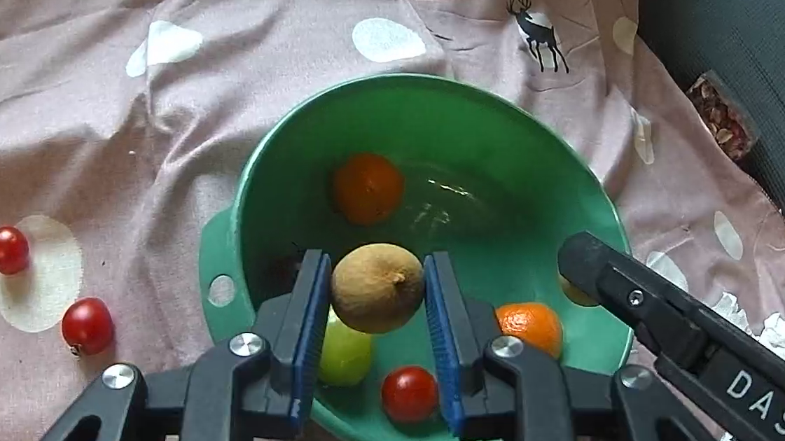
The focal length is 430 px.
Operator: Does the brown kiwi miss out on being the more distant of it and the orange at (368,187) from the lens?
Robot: Yes
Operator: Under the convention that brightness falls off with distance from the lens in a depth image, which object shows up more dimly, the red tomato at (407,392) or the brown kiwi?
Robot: The red tomato
